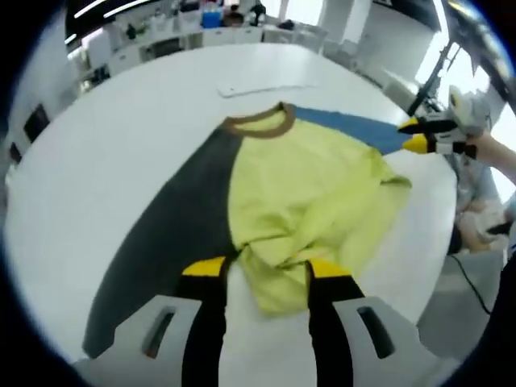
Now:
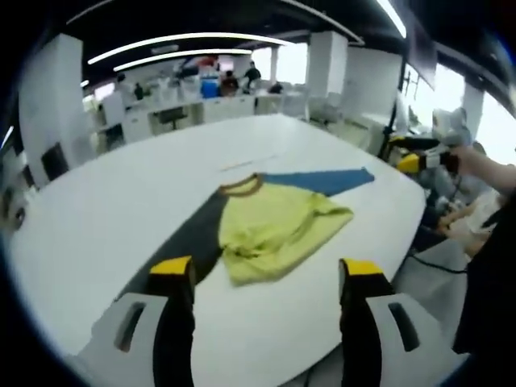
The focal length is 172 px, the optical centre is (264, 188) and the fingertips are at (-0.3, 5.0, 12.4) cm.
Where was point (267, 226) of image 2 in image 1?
[309, 195]
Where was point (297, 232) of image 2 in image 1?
[358, 213]
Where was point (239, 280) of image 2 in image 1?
[268, 307]
